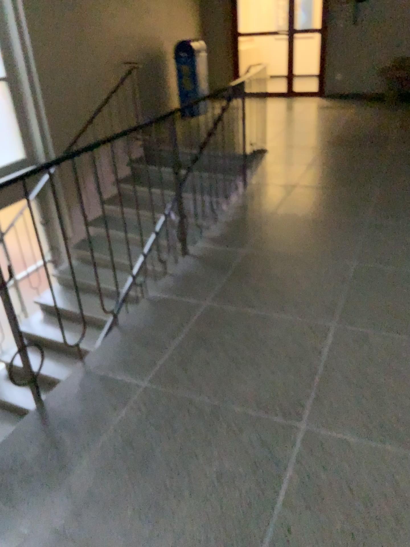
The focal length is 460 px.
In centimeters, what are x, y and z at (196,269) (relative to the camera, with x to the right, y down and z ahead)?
(-5, 1, 288)

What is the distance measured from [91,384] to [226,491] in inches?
31.6

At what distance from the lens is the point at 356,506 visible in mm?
1437

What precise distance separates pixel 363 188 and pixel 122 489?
3280 millimetres

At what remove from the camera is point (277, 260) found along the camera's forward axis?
292 centimetres

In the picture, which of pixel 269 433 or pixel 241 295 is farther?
pixel 241 295

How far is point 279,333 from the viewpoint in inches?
88.6

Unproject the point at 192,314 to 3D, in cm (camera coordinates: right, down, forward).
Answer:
(-6, 25, 245)

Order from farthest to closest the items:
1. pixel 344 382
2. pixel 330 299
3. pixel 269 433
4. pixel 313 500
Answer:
pixel 330 299
pixel 344 382
pixel 269 433
pixel 313 500

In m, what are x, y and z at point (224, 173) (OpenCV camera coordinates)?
(0.18, -0.83, 4.05)

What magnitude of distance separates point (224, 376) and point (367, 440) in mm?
628

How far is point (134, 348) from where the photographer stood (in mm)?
2236

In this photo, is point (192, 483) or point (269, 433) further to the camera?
point (269, 433)

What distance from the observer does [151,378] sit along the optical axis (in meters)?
2.03

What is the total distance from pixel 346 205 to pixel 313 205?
25 cm

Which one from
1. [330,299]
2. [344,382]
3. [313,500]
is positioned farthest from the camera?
[330,299]

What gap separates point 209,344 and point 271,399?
47 cm

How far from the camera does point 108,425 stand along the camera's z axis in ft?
5.93

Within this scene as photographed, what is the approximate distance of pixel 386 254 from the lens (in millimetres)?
2893

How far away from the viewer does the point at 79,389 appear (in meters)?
2.02

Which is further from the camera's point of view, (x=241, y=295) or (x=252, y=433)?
(x=241, y=295)

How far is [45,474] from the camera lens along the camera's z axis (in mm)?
1615

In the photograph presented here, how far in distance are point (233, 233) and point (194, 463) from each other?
6.52 feet
